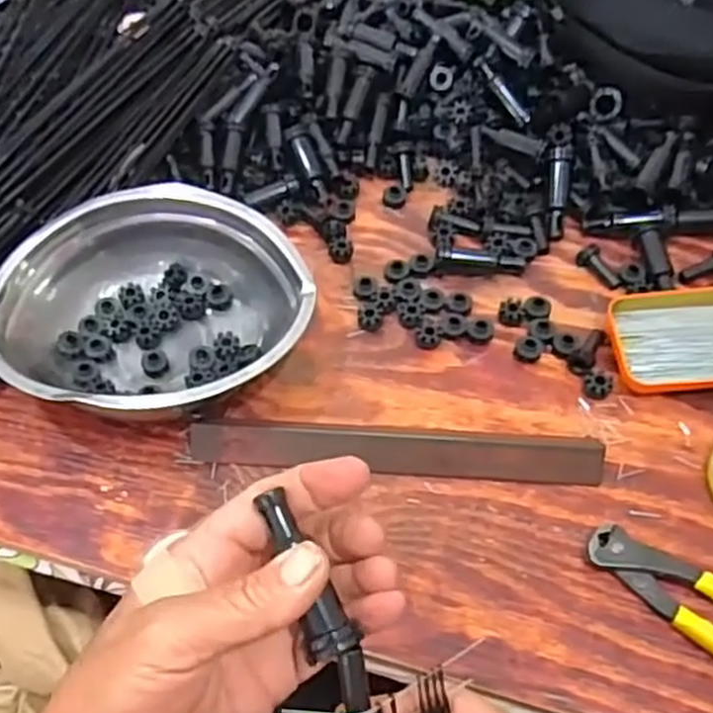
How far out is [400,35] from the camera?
719mm

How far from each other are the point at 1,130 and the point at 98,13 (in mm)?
145

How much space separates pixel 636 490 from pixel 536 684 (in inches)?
5.81

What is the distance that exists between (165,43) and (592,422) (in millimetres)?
472

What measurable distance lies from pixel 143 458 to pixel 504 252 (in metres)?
0.312

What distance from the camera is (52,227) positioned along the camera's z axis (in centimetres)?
55.3

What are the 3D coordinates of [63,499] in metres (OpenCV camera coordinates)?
(-0.193, 0.095, 0.493)

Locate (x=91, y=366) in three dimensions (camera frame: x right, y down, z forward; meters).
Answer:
(-0.193, 0.009, 0.552)

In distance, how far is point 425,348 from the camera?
565 mm

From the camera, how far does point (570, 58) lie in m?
0.714

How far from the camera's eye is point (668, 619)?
444mm

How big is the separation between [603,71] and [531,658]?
50.1cm

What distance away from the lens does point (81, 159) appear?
0.623 m

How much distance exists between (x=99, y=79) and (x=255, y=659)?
1.755 feet

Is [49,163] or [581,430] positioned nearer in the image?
[581,430]

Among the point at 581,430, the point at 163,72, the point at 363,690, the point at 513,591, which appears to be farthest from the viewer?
the point at 163,72

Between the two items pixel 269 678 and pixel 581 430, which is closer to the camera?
pixel 269 678

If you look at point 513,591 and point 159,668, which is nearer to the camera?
point 159,668

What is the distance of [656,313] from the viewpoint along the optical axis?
580 mm

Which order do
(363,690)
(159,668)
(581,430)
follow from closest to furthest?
1. (159,668)
2. (363,690)
3. (581,430)

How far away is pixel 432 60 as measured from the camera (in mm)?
695

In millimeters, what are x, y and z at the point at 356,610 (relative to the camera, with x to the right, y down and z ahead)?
(0, 99, 292)

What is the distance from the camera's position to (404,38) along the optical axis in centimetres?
71.4
